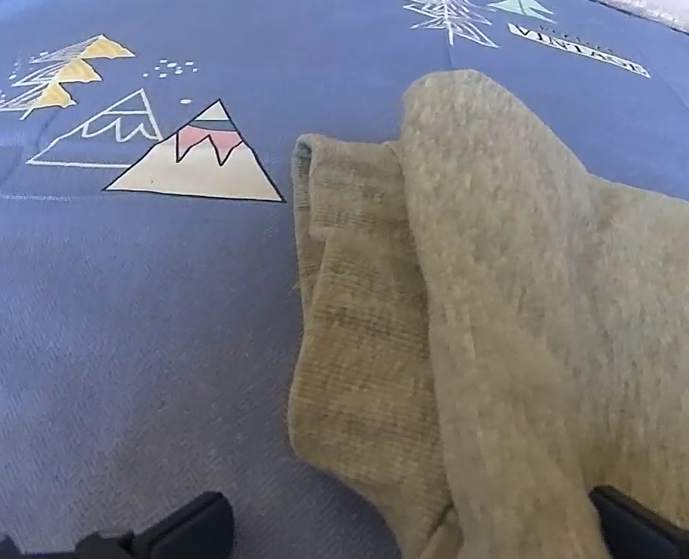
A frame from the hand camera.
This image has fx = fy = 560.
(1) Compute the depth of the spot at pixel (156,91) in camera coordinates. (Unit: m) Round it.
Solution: 0.33 m
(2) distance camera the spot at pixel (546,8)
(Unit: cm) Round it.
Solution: 62 cm
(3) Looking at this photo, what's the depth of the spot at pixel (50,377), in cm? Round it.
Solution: 17 cm
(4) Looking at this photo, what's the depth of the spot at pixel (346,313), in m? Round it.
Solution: 0.15 m
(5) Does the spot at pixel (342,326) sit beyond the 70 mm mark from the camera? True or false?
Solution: true
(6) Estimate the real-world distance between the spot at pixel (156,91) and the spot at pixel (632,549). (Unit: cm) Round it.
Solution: 34 cm
